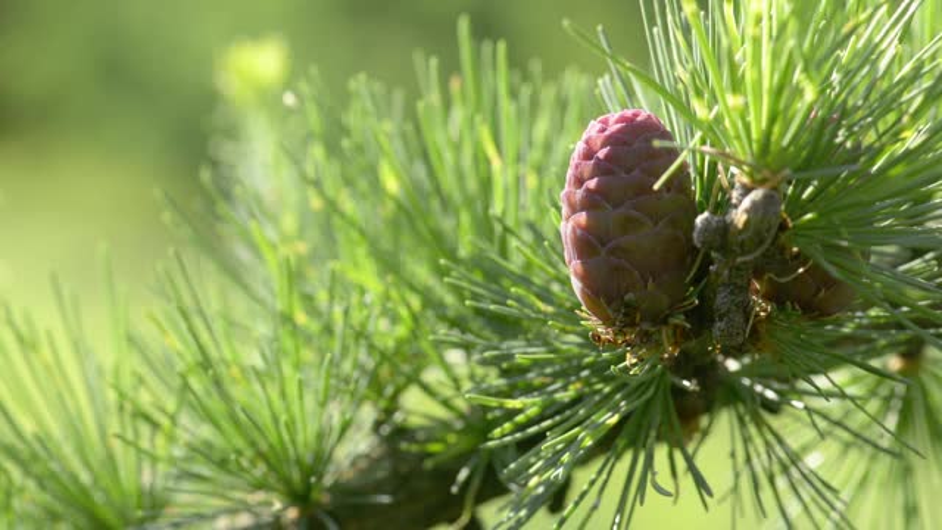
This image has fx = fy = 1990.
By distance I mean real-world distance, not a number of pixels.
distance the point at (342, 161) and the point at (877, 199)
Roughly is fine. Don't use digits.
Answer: Thirteen centimetres
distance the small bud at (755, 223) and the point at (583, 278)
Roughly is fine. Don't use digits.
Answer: Three centimetres
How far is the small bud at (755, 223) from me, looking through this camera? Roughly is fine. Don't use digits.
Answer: Twenty-seven centimetres
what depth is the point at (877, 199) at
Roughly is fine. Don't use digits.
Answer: Twenty-eight centimetres
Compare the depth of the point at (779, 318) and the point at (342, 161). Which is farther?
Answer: The point at (342, 161)
